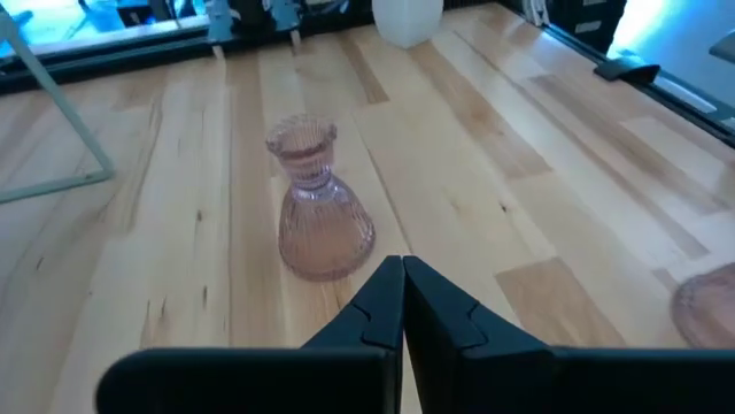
[request] Please tell me the depth of the point at (527,43) as seen from the camera.
[reply] Around 470 millimetres.
[request] Please tell me the depth of the point at (33,373) as seen from the camera.
[reply] Around 221 millimetres.
[request] Please tell me the depth of the point at (222,163) as seen from the camera.
[reply] Around 349 millimetres.
[request] Please tell me the depth of the point at (245,30) as seen from the camera.
[reply] Around 515 millimetres.
[request] Please tell me the depth of the point at (440,182) as seen from the camera.
[reply] Around 305 millimetres.
[request] Please tell me the depth of the point at (503,56) as seen from the camera.
[reply] Around 451 millimetres.
[request] Tell me the distance from the viewpoint to the point at (523,216).
[reply] Close to 273 millimetres.
[request] Find the real distance, not the image one, between the point at (527,43) and the point at (523,216).
[reply] I'd say 307 millimetres.
